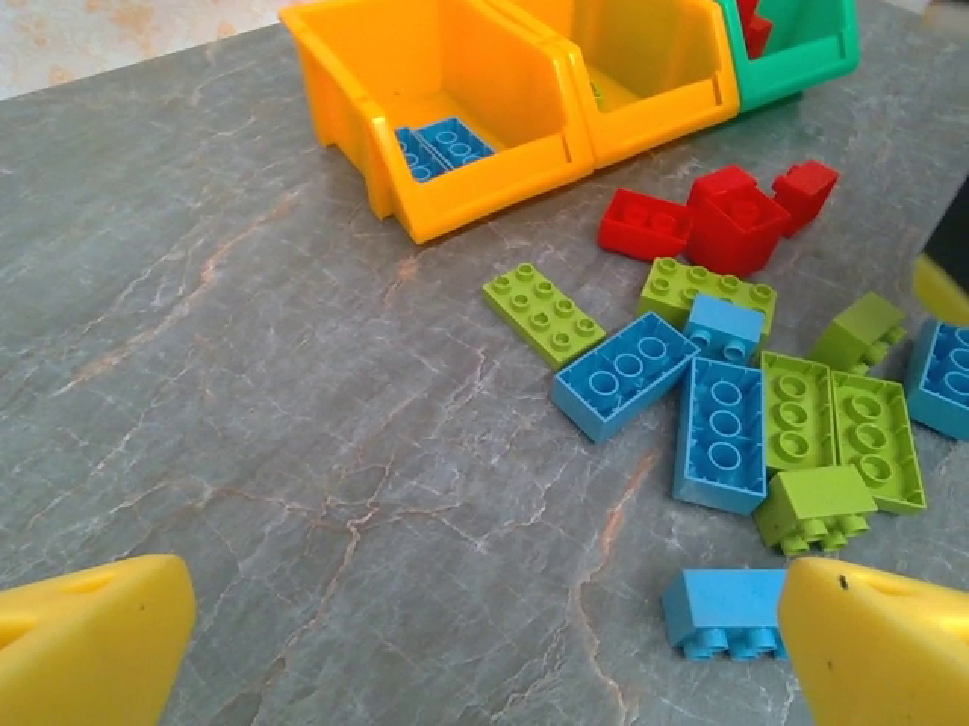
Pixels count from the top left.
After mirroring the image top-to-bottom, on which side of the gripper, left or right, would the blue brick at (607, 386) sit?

right

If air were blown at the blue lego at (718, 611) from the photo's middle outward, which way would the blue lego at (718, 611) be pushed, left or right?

right

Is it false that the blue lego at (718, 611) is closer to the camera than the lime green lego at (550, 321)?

no

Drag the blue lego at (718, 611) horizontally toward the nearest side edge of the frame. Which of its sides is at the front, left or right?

right

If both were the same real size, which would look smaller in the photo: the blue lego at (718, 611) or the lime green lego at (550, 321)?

the lime green lego

